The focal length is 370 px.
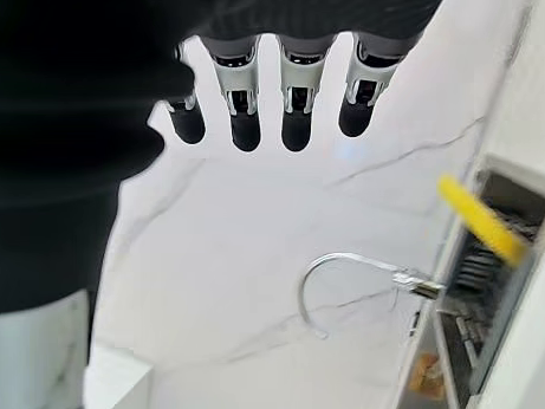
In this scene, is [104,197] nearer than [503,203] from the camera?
Yes

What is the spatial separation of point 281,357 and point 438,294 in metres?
0.527

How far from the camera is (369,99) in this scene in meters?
0.168

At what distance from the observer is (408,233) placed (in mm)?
881

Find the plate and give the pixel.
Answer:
(480,219)

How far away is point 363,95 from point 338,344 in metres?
0.971

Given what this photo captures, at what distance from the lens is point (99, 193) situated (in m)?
0.061

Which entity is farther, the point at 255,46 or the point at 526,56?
the point at 526,56

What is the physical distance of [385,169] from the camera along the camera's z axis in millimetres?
860

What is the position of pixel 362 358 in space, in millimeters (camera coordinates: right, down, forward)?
(240, 412, 1013)

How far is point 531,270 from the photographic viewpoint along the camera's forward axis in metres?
0.424

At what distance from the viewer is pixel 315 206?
937mm

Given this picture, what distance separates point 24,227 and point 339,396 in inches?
46.25

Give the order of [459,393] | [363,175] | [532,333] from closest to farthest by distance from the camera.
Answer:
1. [532,333]
2. [459,393]
3. [363,175]

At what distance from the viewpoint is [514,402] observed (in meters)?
0.396

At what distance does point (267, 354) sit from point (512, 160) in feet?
2.718

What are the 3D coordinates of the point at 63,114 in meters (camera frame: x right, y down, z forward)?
(-0.028, -0.012, 0.050)

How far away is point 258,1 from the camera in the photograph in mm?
84
